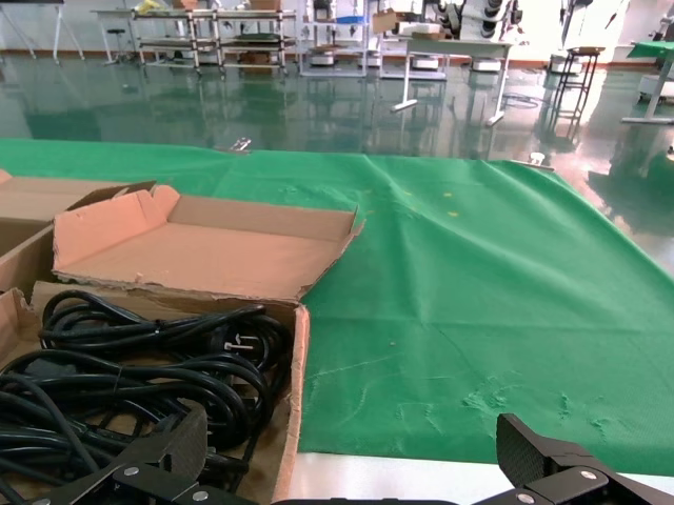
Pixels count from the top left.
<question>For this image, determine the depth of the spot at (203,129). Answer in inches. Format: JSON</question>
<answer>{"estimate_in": 121.7}</answer>
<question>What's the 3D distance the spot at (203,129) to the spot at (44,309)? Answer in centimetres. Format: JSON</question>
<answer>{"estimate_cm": 302.4}</answer>
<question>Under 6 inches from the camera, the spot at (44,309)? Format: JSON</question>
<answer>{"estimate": false}</answer>
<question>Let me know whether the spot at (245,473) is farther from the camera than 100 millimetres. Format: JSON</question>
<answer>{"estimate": true}</answer>
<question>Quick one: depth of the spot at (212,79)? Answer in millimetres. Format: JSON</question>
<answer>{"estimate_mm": 4260}</answer>
